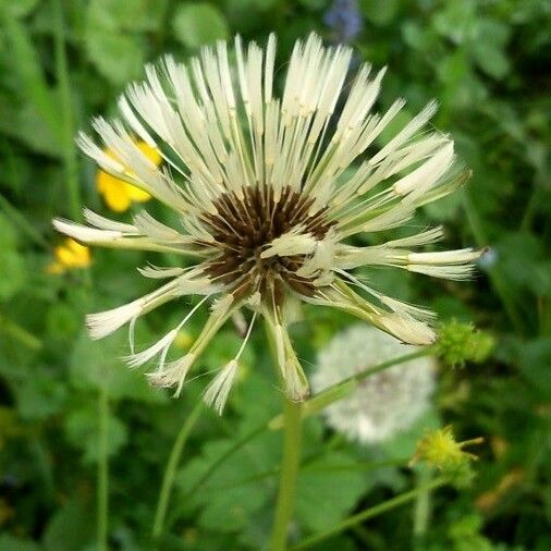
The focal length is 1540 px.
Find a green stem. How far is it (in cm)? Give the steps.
Location: (306, 411)
Edge pixels: (191, 489), (428, 347)
Apparent span = √((428 - 191)² + (489 - 347)²) = 276 px
Physical span ≈ 3.0 cm
Depth = focal length · physical span / apparent span = 1540 · 3.0 / 276 = 16.7 cm
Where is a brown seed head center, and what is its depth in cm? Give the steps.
Location: (258, 233)
Edge pixels: (219, 280), (304, 195)
Apparent span = √((304 - 219)² + (280 - 195)²) = 120 px
Physical span ≈ 1.2 cm
Depth = focal length · physical span / apparent span = 1540 · 1.2 / 120 = 15.4 cm
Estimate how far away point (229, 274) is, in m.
0.157
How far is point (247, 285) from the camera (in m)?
0.155
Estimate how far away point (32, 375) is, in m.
0.231
